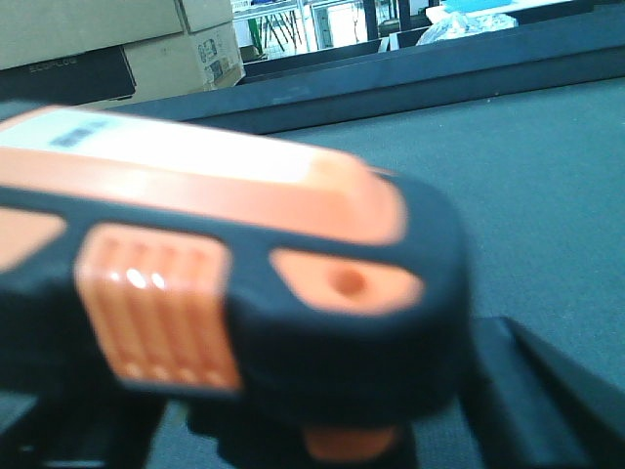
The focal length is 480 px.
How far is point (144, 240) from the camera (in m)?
0.069
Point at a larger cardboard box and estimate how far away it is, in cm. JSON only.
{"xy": [40, 29], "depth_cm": 74.7}
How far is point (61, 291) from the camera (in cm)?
6.4
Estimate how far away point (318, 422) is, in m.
0.070
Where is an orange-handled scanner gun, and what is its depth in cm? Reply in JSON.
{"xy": [205, 268], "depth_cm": 6.6}
